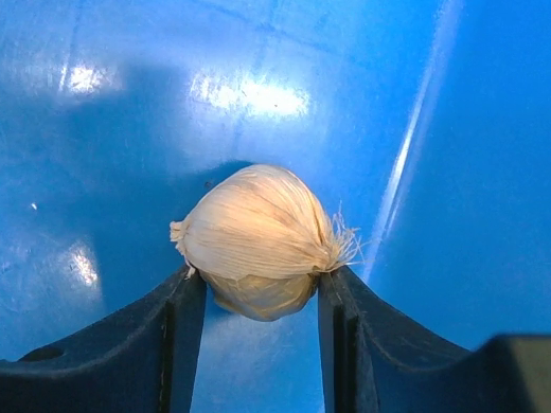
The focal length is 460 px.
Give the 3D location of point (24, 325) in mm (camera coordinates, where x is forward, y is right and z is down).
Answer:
(147, -80, 38)

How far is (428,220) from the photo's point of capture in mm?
164

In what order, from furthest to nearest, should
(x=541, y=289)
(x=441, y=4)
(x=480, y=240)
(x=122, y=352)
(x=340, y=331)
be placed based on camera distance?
1. (x=441, y=4)
2. (x=480, y=240)
3. (x=541, y=289)
4. (x=340, y=331)
5. (x=122, y=352)

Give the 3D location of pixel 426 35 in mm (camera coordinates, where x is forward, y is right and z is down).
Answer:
(166, 55, -62)

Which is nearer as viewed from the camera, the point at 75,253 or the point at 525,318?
the point at 525,318

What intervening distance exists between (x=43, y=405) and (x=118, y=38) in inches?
4.65

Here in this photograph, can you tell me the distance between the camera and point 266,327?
0.564 feet

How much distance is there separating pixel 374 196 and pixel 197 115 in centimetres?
7.1

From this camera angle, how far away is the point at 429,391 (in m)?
0.04

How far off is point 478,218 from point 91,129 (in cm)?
12.5

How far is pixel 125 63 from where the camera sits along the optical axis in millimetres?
141

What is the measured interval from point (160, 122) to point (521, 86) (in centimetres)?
11.4

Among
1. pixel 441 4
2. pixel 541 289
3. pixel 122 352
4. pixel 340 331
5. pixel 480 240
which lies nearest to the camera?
pixel 122 352

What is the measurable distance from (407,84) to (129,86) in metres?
0.10

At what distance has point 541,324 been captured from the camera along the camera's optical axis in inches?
4.66

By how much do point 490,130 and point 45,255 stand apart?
148 mm

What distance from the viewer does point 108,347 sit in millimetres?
77

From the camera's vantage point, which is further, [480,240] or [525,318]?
[480,240]

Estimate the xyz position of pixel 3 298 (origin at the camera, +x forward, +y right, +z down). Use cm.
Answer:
(14.4, -8.5, 2.9)

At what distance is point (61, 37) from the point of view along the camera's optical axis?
135 mm

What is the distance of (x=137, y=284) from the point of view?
155mm

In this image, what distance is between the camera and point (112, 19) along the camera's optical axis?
0.451 ft
